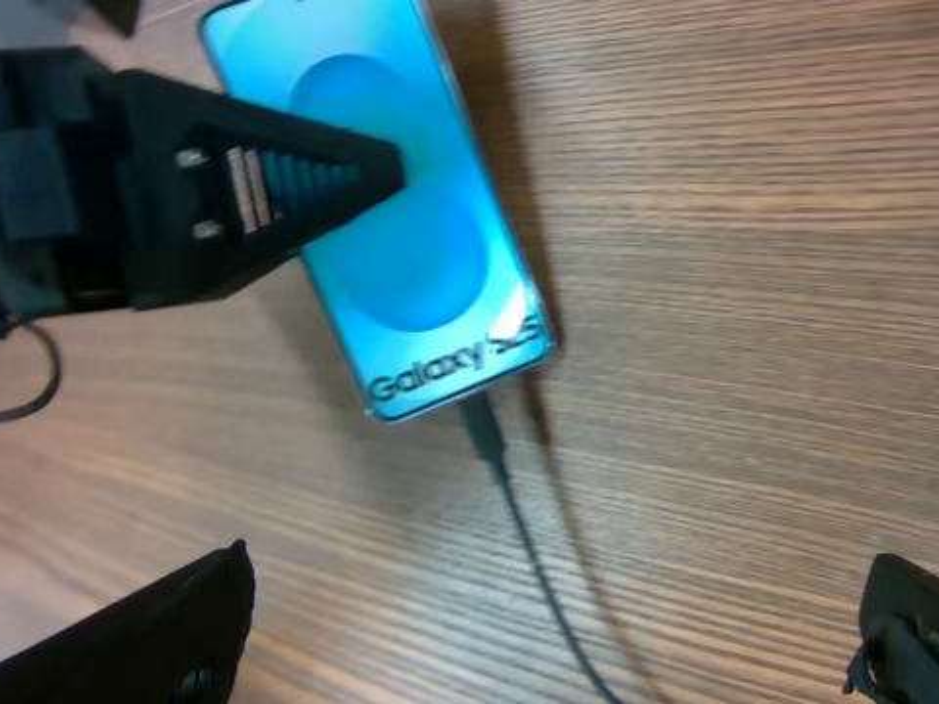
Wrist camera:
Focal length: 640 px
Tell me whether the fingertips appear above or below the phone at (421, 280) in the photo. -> below
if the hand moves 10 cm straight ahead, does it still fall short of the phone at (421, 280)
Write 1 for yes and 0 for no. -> 1
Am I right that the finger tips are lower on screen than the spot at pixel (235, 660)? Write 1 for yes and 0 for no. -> 0
